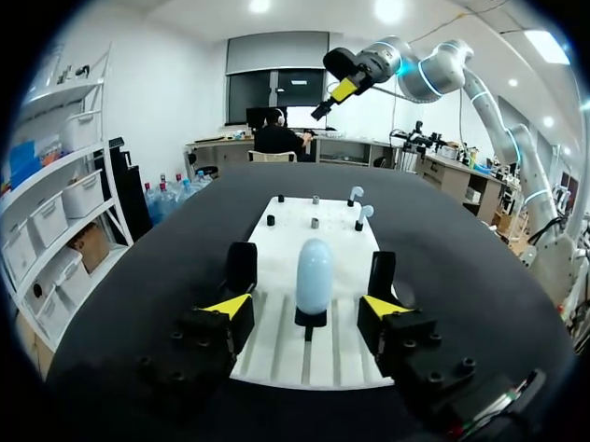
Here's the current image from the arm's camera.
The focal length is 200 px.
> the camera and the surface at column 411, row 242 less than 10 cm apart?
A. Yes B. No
B.
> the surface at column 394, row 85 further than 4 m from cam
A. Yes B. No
B.
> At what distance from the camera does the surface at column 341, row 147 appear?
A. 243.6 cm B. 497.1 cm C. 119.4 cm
A.
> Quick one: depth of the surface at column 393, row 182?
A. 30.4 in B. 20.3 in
B.
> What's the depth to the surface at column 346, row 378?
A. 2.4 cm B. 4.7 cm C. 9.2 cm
C.
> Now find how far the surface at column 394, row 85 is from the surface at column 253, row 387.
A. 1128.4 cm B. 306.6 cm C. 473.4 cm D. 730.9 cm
B.
